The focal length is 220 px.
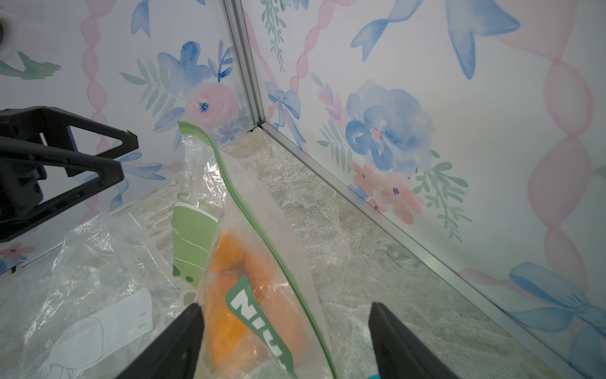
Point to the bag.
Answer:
(261, 211)

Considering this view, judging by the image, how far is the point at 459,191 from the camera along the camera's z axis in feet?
0.997

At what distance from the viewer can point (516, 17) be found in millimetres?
191

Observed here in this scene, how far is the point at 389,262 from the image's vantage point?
374 mm

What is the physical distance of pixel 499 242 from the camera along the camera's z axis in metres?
0.298

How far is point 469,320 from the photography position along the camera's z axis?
0.323 m

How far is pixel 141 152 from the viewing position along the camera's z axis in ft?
1.669

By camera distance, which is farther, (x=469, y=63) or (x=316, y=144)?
(x=316, y=144)

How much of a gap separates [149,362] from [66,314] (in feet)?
1.578

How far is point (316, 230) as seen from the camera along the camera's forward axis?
0.415 meters

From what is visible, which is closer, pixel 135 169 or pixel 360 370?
pixel 360 370

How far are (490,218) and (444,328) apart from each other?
6.14 inches

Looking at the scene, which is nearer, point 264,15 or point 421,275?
point 421,275

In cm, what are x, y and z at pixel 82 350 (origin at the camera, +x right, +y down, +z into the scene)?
(-34.1, 23.3, 31.1)

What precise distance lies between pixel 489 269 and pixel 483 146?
0.600 ft

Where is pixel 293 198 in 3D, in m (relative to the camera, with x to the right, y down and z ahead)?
(-0.022, 0.018, 0.461)

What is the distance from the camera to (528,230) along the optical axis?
10.51 inches

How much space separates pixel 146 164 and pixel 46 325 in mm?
336
